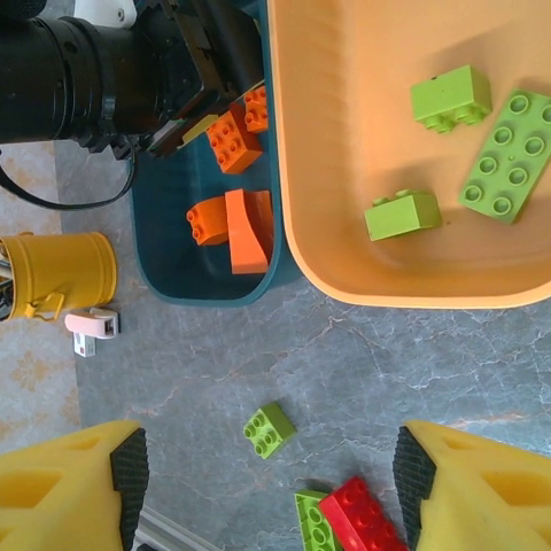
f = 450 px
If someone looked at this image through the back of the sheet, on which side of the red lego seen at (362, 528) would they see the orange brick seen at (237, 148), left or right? right
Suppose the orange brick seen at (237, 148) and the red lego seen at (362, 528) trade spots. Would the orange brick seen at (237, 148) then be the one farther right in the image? yes
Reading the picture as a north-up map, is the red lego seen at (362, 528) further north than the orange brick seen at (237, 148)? no
